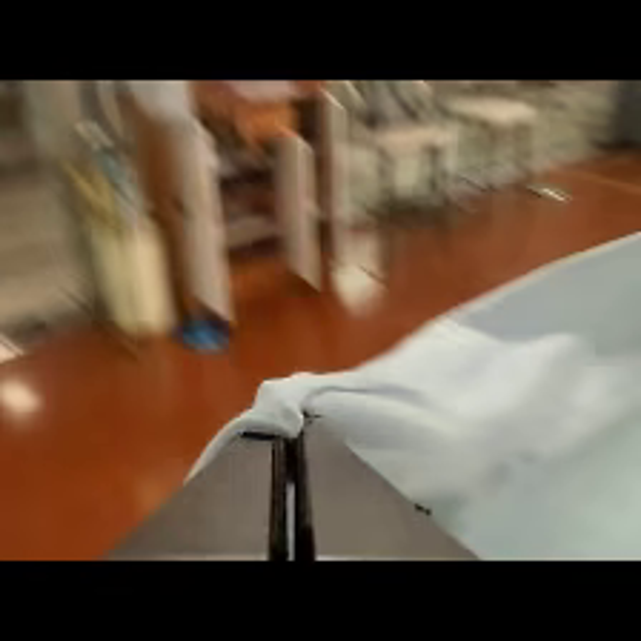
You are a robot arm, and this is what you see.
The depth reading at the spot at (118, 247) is 1.82 m.
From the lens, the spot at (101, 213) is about 1.82 m away.
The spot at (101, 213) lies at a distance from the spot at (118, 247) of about 0.10 m.
